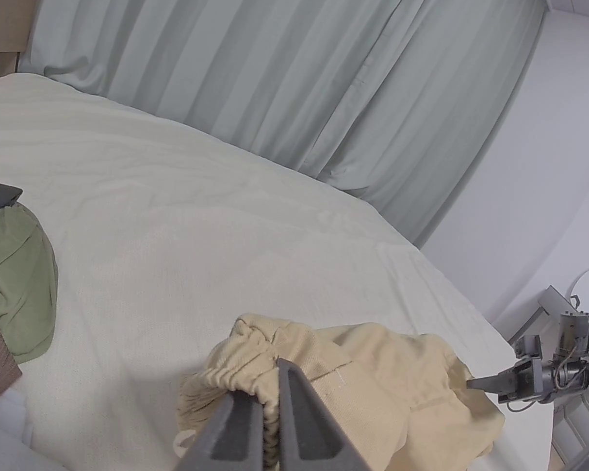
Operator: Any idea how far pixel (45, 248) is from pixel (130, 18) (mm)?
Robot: 1018 mm
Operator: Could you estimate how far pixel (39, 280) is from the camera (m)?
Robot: 0.143 m
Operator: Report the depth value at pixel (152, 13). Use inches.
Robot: 25.7 in
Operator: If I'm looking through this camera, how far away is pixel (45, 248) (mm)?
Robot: 168 mm
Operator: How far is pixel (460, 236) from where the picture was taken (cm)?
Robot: 186.4 cm
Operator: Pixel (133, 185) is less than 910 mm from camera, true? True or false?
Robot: true
